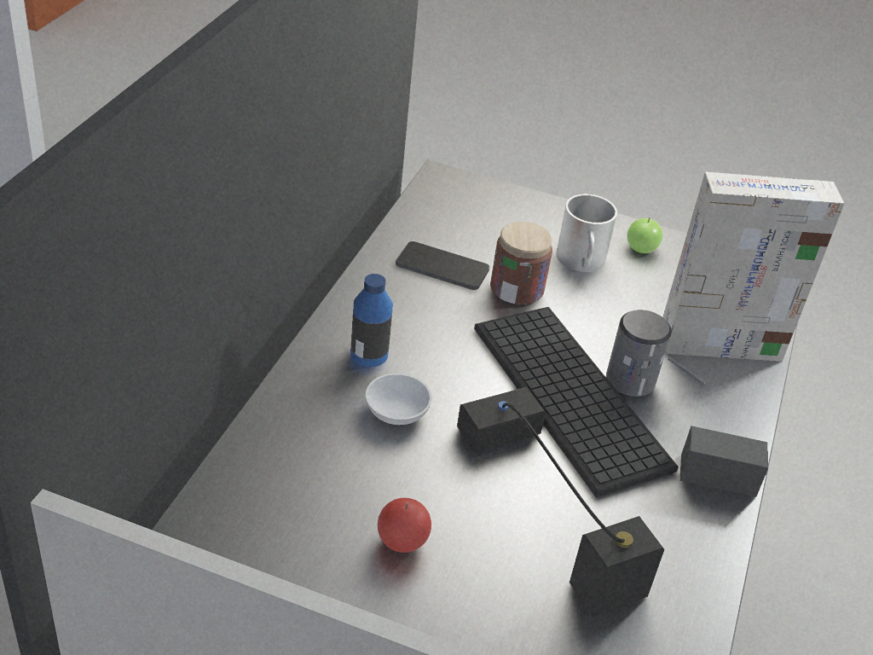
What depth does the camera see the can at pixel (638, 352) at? 1.61 metres
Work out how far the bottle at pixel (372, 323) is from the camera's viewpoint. 1.61 metres
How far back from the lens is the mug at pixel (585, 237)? 1.84 metres
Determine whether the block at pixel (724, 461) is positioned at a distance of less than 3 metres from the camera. Yes
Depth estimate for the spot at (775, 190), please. 1.58 metres
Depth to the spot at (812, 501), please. 2.41 metres
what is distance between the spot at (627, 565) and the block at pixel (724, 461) 0.27 metres
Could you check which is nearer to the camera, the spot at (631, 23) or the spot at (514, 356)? The spot at (514, 356)
